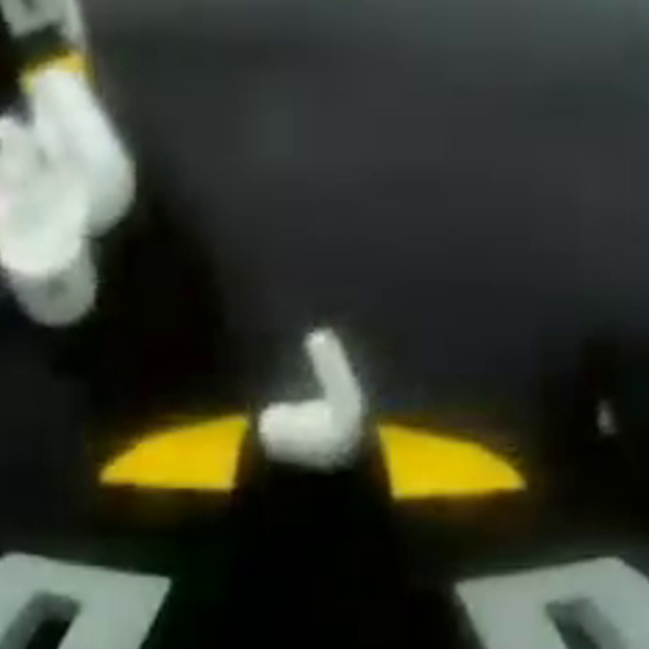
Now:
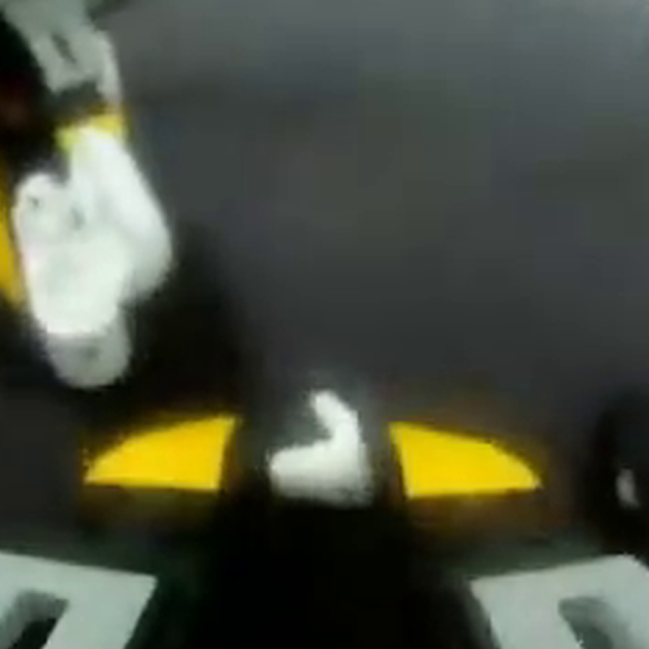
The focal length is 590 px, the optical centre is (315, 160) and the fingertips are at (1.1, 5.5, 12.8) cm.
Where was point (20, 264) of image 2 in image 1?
out of view
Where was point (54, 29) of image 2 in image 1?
out of view
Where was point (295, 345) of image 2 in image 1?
[269, 283]
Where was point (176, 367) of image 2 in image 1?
[151, 316]
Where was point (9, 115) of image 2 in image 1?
out of view
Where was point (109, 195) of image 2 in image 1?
[73, 134]
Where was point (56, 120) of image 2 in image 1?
[21, 65]
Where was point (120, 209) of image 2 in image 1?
[84, 146]
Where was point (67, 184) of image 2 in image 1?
[32, 126]
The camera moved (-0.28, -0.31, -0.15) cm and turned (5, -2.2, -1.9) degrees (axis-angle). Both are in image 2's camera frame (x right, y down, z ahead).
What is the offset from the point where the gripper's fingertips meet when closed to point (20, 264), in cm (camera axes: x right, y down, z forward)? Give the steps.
Same point in image 1: out of view, so can't triangulate
Depth: about 14.6 cm
Right of the camera: about -8.1 cm
Down from the camera: about 2.9 cm
Offset = (right, down, depth) - fingertips = (-8.1, 2.9, 14.6) - (1.1, 5.5, 12.8) = (-9.2, -2.6, 1.8) cm
Between the fingers? no
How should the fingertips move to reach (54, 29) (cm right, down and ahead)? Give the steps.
Same point in image 1: out of view, so can't triangulate
Depth: about 21.1 cm
Right of the camera: about -10.3 cm
Down from the camera: about -5.2 cm
Offset = (right, down, depth) - fingertips = (-10.3, -5.2, 21.1) - (1.1, 5.5, 12.8) = (-11.4, -10.7, 8.3) cm
Between the fingers? no
